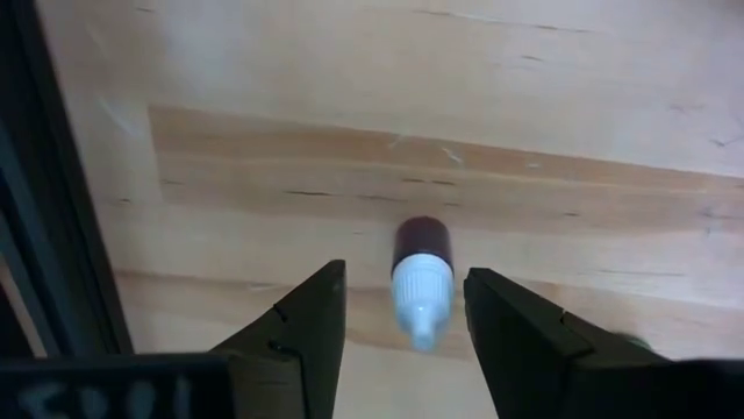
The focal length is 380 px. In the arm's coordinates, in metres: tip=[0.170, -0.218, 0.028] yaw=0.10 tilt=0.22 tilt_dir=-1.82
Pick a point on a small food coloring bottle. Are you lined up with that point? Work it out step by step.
Small food coloring bottle: pixel (419, 274)
Where the gripper would land: (410, 258)
Error right in the image ≈ 0.003 m
Error up in the image ≈ -0.002 m
Image right, in the arm's axes = (cos(yaw), sin(yaw)) = (cos(0.10), sin(0.10)) = (0.995, 0.100)
Image up, in the arm's axes = (-sin(yaw), cos(yaw)) = (-0.100, 0.995)
Move = error right × image right + error up × image up = 0.003 × (0.995, 0.100) + (-0.002) × (-0.100, 0.995) = (0.003, -0.002) m
Target = tip + move = (0.170, -0.218) + (0.003, -0.002) = (0.173, -0.220) m
Length of the move = √(0.003² + (-0.002)²) = 0.004 m
Lined up (within 0.02 m)? 0.004 < 0.02, so yes
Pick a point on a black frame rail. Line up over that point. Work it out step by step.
Black frame rail: pixel (48, 210)
Where the gripper would land: (410, 258)
Error right in the image ≈ -0.125 m
Error up in the image ≈ 0.008 m
Image right, in the arm's axes = (cos(yaw), sin(yaw)) = (cos(0.10), sin(0.10)) = (0.995, 0.100)
Image up, in the arm's axes = (-sin(yaw), cos(yaw)) = (-0.100, 0.995)
Move = error right × image right + error up × image up = -0.125 × (0.995, 0.100) + 0.008 × (-0.100, 0.995) = (-0.125, -0.005) m
Target = tip + move = (0.170, -0.218) + (-0.125, -0.005) = (0.045, -0.223) m
Length of the move = √((-0.125)² + (-0.005)²) = 0.125 m
Lined up already (within 0.02 m)? 0.125 ≥ 0.02, so no
